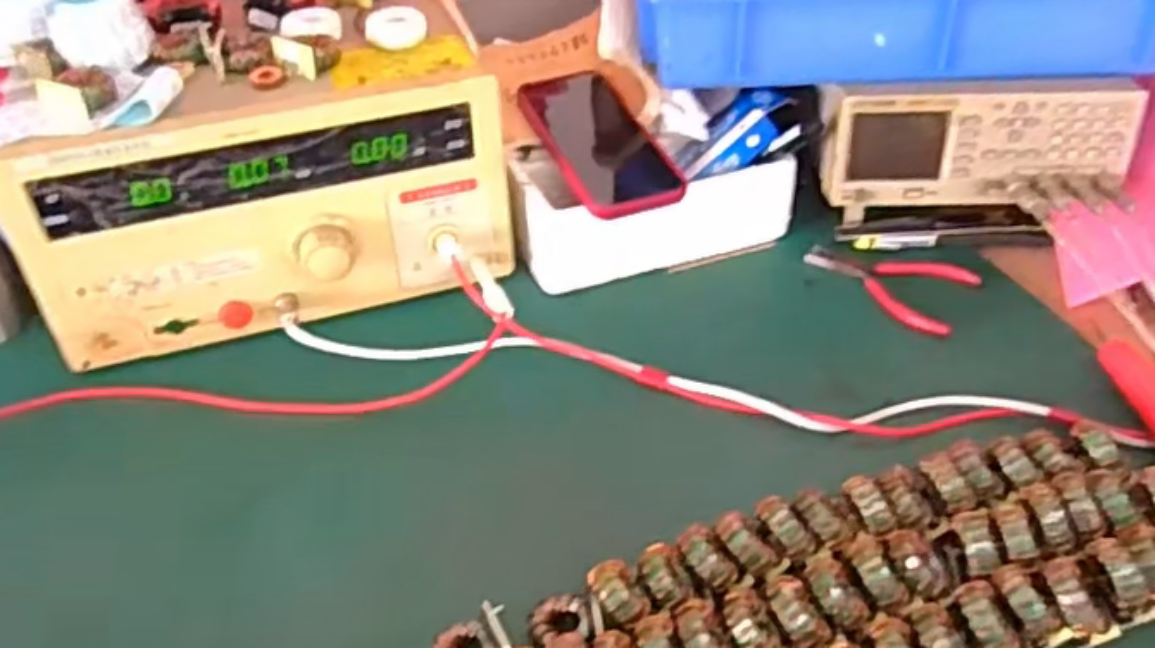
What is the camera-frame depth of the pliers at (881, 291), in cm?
72.9
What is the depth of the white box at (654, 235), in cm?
76.3
